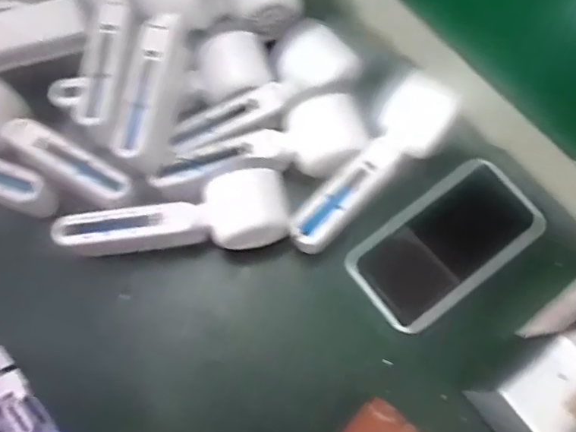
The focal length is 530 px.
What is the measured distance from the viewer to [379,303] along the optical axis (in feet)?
1.319

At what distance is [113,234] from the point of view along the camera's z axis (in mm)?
389

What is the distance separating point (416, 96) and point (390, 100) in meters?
0.020

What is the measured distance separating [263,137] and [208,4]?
111 millimetres

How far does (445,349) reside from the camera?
0.393 m

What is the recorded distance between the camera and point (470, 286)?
0.403 meters

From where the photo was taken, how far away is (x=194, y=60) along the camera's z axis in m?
0.410

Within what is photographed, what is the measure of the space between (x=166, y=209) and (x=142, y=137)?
0.056 m

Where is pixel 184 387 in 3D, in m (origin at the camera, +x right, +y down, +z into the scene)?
(-0.085, 0.142, 0.432)

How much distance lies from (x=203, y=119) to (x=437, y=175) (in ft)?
0.639

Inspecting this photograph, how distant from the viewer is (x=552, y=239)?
40.8 centimetres

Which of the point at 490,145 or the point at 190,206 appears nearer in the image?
the point at 190,206

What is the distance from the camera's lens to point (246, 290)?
17.00 inches

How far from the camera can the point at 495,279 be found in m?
0.404

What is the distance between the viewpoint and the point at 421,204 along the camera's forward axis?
1.410 feet

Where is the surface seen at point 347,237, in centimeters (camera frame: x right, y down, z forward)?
(4.7, 1.7, 41.7)

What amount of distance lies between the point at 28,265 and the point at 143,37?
20.1 cm

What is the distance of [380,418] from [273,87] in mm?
256

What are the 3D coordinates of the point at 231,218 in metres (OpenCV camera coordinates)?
(-0.041, 0.002, 0.383)
